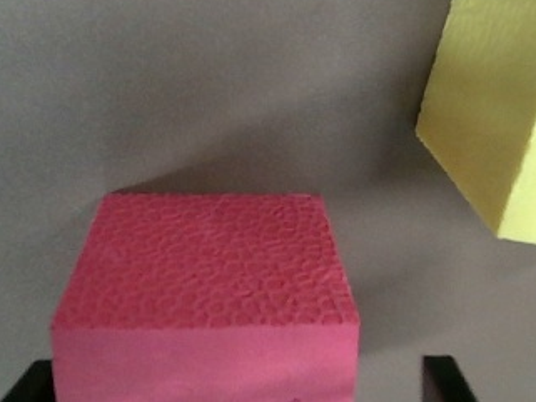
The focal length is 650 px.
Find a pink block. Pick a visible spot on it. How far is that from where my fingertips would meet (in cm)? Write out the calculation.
Where the fingertips would meet: at (245, 372), depth ≈ 16.4 cm
Pink block: at (204, 331), depth ≈ 12.7 cm
Forward = object depth - fingertip depth = 12.7 - 16.4 = -3.7 cm
Right of the fingertips ≈ -0.6 cm
Down from the fingertips ≈ -2.2 cm
Distance = √(forward² + right² + down²) = √((-3.7)² + (-0.6)² + (-2.2)²) = 4.3 cm
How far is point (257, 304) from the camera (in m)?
0.14
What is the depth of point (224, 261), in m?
0.15
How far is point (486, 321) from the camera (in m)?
0.20
